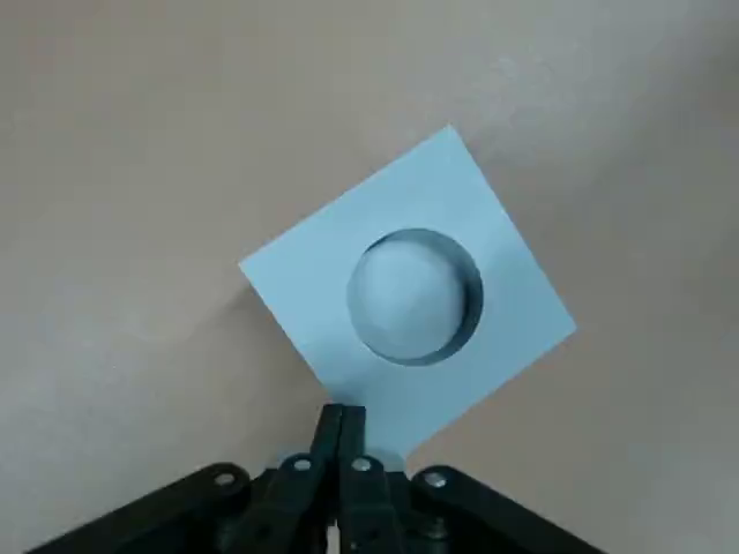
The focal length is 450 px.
Input: Based on this photo, what's the distance between pixel x=497, y=285 and pixel x=224, y=204, in inches? Number only.
Output: 5.7
Input: In this picture, how far from the camera is pixel x=497, y=285, in inches? Number only.
Output: 6.4
Input: Determine the distance from pixel x=467, y=466 to pixel x=357, y=432. Give it in inches. Number only.
Output: 5.8
Input: Looking at this photo, what's the depth of pixel x=467, y=466, in inches? Number only.
Output: 9.9
Input: Distance of pixel x=357, y=432 from camera < 11 inches? Return a boolean.
Output: True
